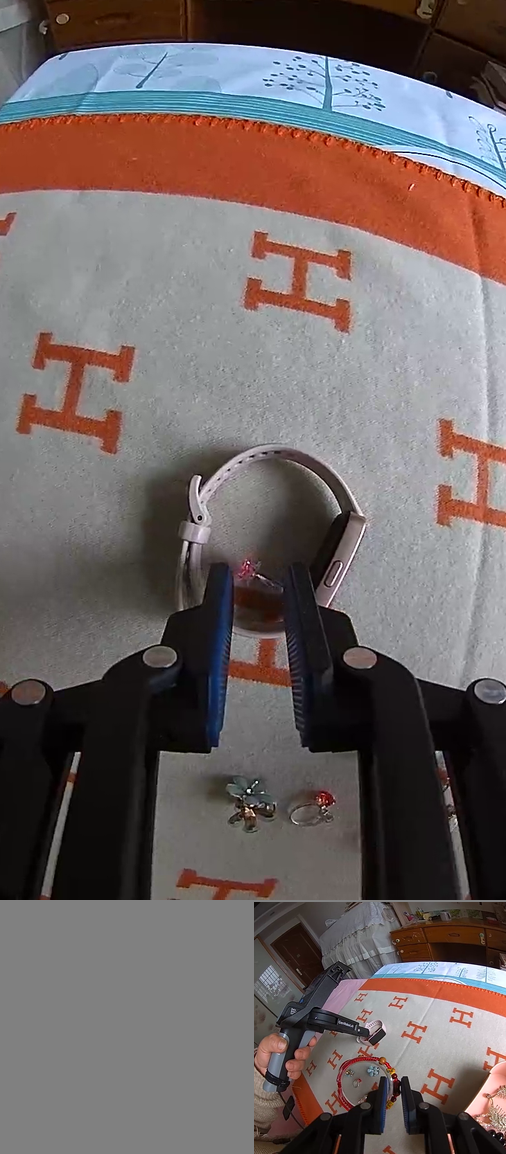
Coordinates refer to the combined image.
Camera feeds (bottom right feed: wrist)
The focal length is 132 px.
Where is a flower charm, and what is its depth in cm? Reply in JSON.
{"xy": [372, 1070], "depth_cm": 24.3}
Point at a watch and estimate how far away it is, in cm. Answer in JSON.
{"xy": [374, 1032], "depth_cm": 28.0}
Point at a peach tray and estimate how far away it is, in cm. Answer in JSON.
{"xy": [498, 1071], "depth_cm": 14.1}
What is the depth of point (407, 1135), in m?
0.17
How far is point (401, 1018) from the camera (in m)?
0.30
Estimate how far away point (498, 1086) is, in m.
0.15
